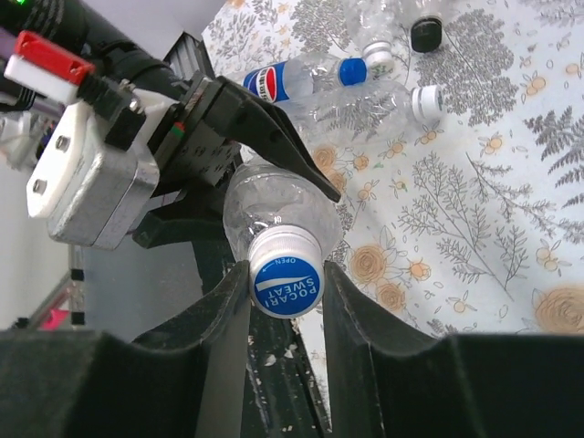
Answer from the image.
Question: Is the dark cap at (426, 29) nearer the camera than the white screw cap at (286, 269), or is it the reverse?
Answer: the white screw cap

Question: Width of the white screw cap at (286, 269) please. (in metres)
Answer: 0.027 m

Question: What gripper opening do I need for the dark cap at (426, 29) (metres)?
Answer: 0.029 m

